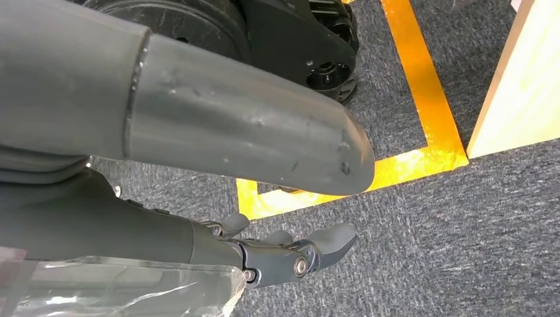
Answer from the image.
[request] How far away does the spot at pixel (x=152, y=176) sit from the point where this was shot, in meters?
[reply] 1.045 meters
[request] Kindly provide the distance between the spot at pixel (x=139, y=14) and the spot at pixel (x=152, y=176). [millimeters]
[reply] 954 millimeters
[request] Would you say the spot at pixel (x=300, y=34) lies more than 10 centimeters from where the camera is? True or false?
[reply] true
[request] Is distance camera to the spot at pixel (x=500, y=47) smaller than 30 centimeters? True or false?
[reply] false
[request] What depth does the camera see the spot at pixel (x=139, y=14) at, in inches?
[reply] 7.1 inches
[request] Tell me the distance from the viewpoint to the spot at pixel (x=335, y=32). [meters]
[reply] 0.320 meters
